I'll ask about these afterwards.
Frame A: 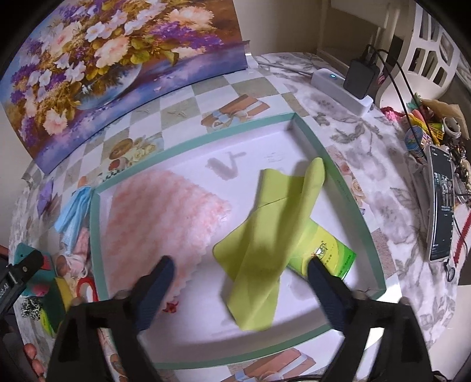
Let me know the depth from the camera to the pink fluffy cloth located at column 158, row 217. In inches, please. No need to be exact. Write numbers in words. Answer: seven inches
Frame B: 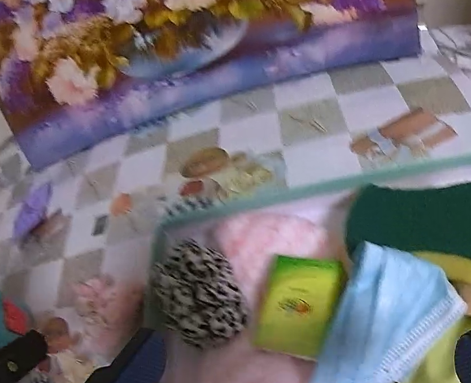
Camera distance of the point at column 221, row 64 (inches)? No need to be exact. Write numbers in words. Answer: sixteen inches
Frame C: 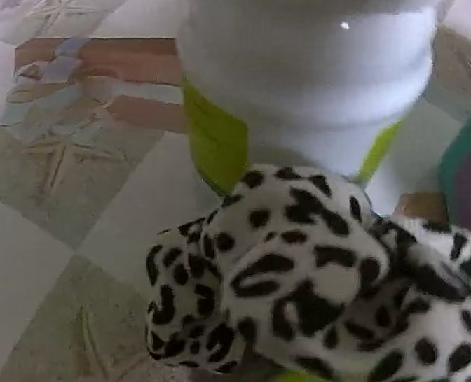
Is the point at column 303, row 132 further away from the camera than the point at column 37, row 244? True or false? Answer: false
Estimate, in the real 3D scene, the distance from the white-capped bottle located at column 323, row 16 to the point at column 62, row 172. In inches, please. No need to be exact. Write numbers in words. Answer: four inches
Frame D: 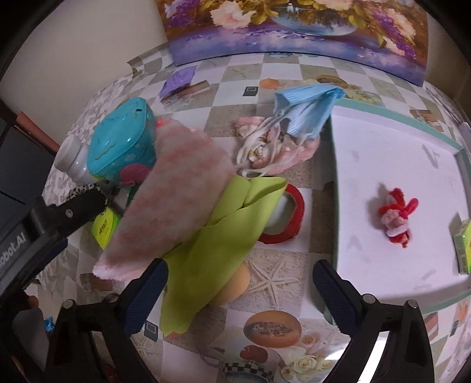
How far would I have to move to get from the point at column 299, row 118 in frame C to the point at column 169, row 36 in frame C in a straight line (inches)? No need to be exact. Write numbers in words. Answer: five inches
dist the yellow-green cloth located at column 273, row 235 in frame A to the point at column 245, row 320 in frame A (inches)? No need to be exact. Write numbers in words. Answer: three inches
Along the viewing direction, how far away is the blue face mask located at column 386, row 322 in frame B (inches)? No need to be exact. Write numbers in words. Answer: seven inches
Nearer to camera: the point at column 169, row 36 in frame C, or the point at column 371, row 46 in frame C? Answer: the point at column 371, row 46 in frame C
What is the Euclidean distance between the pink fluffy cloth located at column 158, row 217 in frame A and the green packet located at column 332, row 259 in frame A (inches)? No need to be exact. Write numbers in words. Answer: seven inches
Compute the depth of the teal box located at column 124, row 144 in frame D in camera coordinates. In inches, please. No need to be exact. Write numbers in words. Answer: five inches
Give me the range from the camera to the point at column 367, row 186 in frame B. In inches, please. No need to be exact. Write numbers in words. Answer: ten inches
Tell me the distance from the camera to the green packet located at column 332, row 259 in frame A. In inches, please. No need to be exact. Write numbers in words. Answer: six inches
